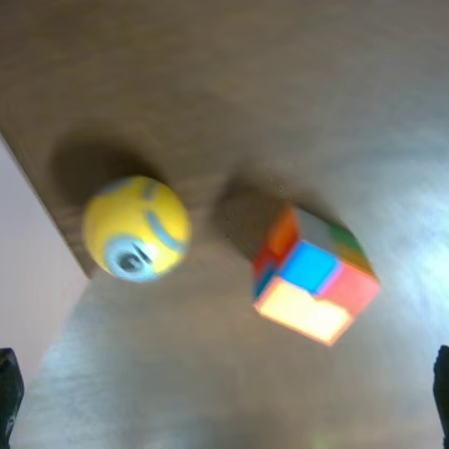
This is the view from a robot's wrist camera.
Gripper needs to go left or right to reach the yellow ball?
Answer: left
Gripper needs to go left or right to reach the color cube?
Answer: right
how far ahead of the gripper tips is the yellow ball along its axis
Answer: 0.113 m
Advance the TCP 0.2 m along its approach direction: would it remain short of the color cube?
Answer: no
